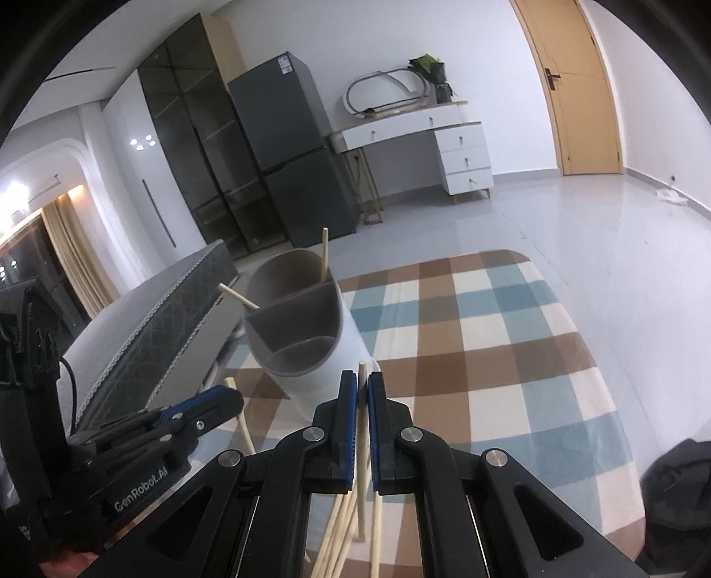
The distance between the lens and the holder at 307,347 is 26.3 cm.
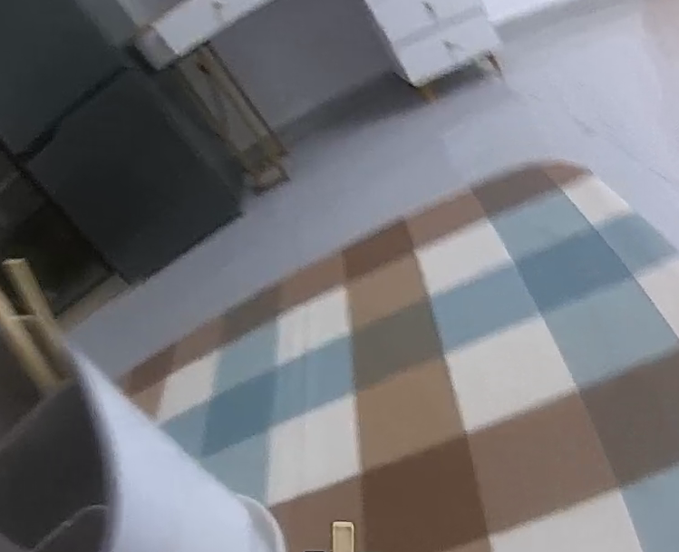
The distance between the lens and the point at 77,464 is 22.3 cm.
